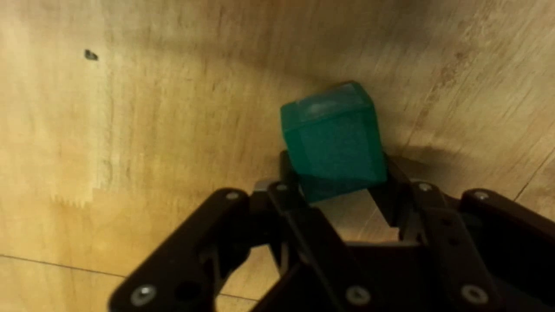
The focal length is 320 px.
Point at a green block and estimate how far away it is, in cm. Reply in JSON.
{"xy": [336, 145], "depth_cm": 13.9}
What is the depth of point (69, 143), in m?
0.190
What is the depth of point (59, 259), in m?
0.230
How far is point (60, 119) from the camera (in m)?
0.186
